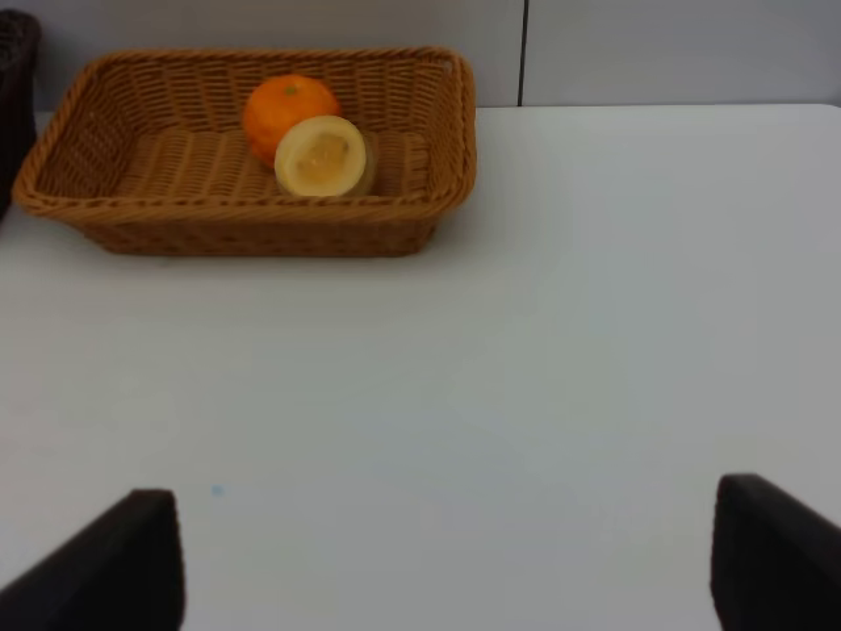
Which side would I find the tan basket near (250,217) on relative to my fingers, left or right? left
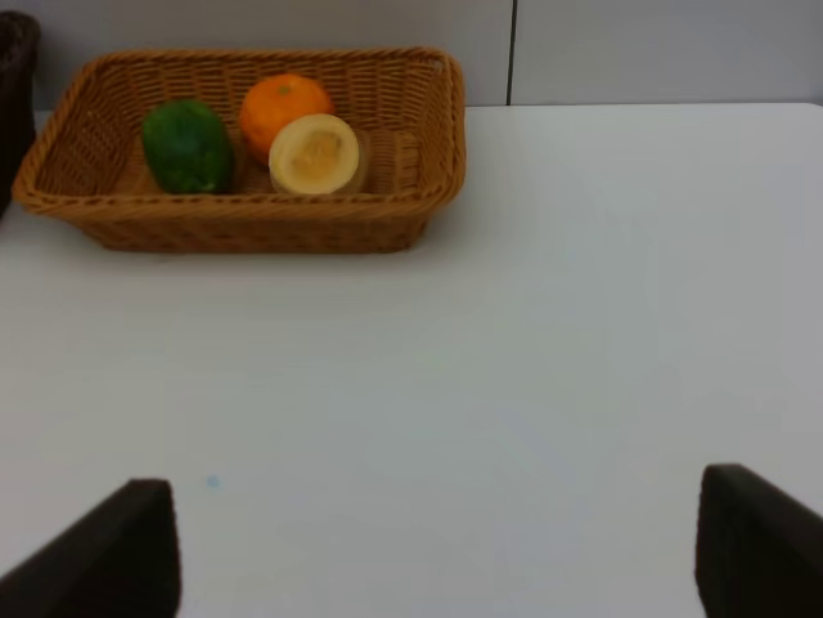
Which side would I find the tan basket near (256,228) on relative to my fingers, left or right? left
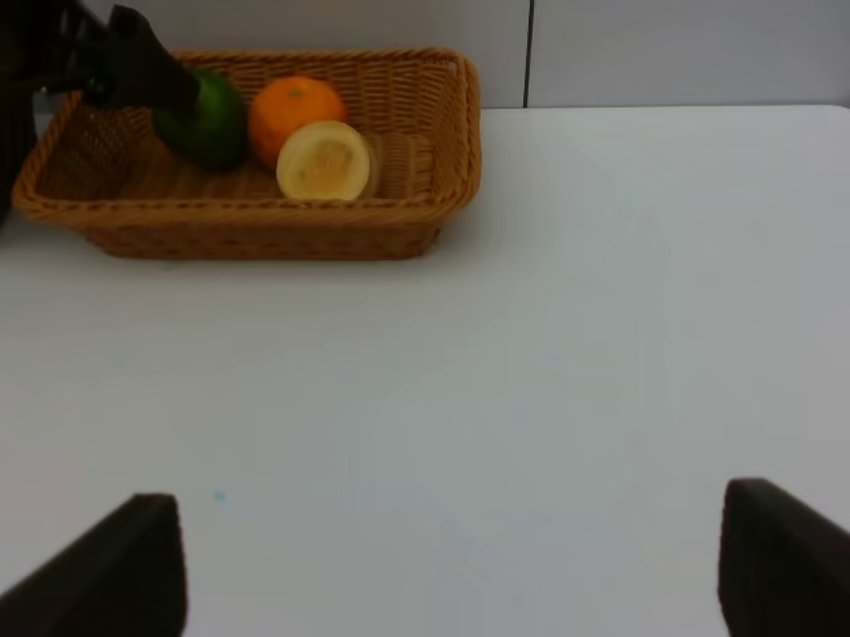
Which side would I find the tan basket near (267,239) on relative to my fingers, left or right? left
